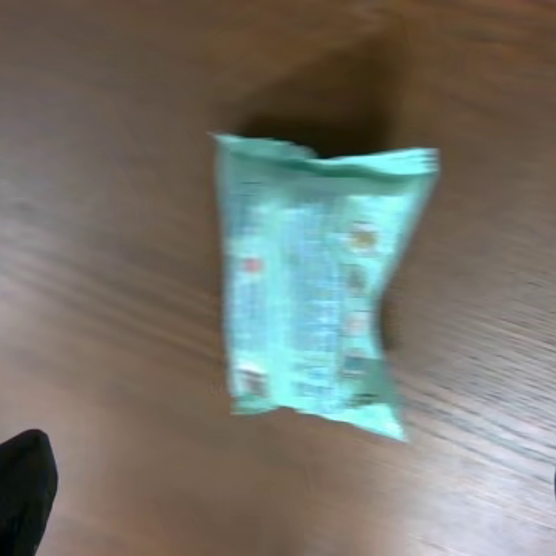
How far ahead along the tool axis is the packet near (320, 213) from the TCP? -> The packet near (320, 213) lies ahead of the gripper tips, along the gripper axis, by 0.089 metres.
Hey, is the hand aimed at the packet near (320, 213) to within about 0.035 metres? -> Yes
